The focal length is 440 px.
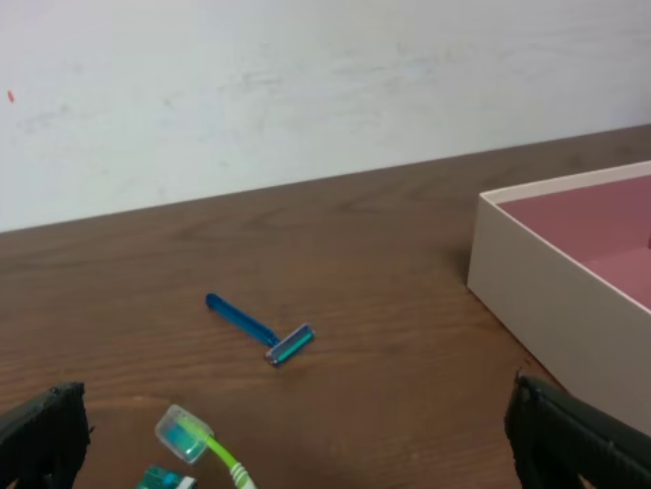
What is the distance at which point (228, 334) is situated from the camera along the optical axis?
363 millimetres

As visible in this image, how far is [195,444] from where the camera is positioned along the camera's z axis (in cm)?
26.3

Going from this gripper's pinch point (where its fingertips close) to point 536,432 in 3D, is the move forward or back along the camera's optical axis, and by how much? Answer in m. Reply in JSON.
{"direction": "back", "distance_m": 0.017}

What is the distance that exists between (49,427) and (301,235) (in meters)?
0.425

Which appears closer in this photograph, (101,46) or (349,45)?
(101,46)

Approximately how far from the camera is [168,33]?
1.602 feet

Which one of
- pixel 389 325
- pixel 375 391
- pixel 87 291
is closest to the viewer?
pixel 375 391

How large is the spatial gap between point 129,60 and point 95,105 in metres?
0.068

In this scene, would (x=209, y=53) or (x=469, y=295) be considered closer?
(x=469, y=295)

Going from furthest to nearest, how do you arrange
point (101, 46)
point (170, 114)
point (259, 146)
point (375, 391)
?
point (259, 146) → point (170, 114) → point (101, 46) → point (375, 391)

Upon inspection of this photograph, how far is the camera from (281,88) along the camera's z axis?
21.79 inches

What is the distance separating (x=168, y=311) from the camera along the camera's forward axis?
39.1cm

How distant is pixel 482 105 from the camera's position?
640 millimetres

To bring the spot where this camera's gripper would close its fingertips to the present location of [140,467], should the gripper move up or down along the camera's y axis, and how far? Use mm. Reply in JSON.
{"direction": "down", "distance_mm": 104}

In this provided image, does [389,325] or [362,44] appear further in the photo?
[362,44]

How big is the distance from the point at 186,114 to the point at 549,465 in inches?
21.48

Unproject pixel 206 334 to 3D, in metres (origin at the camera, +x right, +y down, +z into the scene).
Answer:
(-0.100, 0.076, 0.364)

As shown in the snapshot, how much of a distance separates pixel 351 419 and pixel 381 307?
0.382 ft

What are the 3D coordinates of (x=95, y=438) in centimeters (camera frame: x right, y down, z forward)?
(-15.4, 12.9, 28.0)

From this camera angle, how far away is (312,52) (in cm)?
54.1

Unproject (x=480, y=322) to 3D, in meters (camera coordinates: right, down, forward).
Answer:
(0.123, 0.062, 0.363)

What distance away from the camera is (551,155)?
65.6cm

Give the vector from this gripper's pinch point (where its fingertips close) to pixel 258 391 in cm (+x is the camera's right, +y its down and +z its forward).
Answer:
(-3.9, 7.1, 21.5)

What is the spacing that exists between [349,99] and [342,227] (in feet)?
0.614

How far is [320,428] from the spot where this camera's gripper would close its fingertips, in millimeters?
207

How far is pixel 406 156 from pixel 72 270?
462mm

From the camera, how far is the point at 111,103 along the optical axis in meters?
0.508
